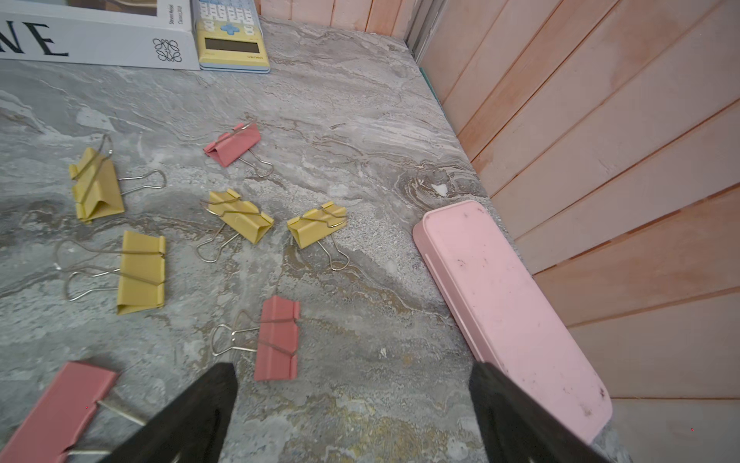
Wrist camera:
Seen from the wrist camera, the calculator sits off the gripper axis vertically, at 14 centimetres up.
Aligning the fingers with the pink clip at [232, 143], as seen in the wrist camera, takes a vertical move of 4 centimetres up.
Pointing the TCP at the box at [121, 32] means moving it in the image up.
